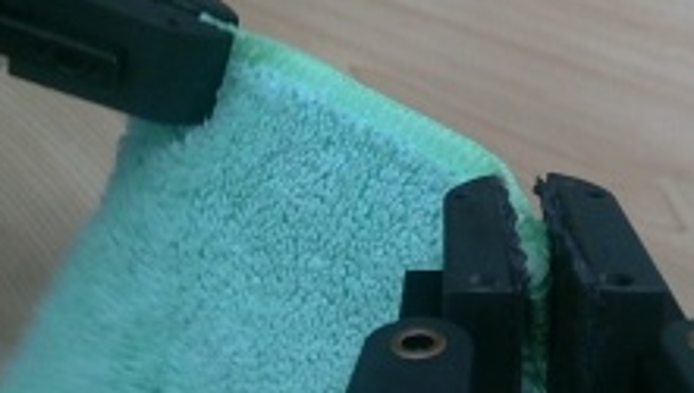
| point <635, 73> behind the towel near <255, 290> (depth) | 11.9 cm |
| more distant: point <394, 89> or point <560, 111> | point <394, 89> |
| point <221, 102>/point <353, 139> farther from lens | point <221, 102> |
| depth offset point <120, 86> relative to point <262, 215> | 2.0 cm |
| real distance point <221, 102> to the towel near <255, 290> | 4.1 cm |
